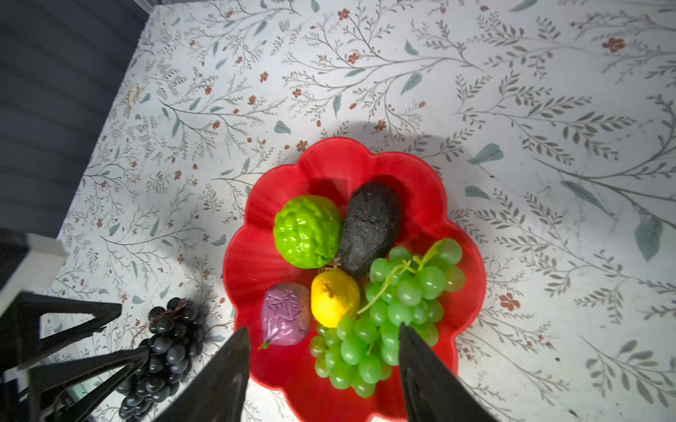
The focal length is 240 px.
Input: When listing objects in order starting from the image's left edge, does the avocado at (371, 224) come before or after the gripper?
Output: After
Input: Pushing a blind up over this picture from the bottom, which disappears first: the green bumpy fruit at (308, 222) or the yellow fruit at (334, 291)?
Output: The yellow fruit
